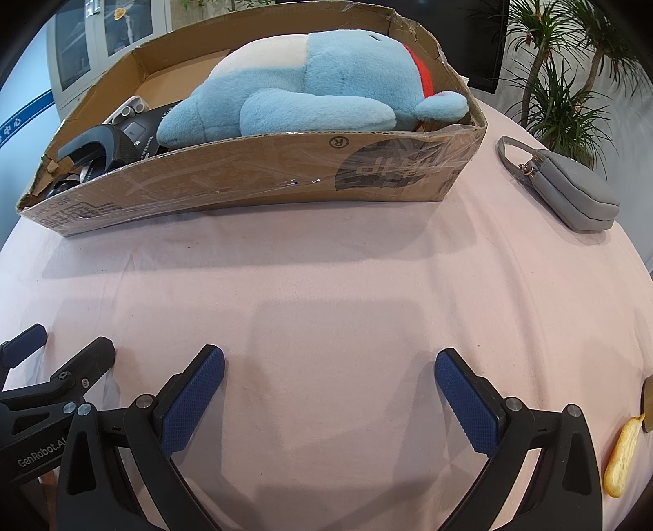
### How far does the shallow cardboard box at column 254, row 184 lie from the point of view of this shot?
13.9 centimetres

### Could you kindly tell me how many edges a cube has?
A cube has 12 edges.

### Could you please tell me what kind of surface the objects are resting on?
They are resting on a table covered with a pale pink cloth.

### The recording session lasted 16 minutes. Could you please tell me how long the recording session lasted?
The recording session lasted 16 minutes.

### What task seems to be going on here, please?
Robotic handling of tabletop objects

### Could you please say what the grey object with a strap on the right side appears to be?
A small grey pouch or bag

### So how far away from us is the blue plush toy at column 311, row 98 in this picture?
10.1 centimetres

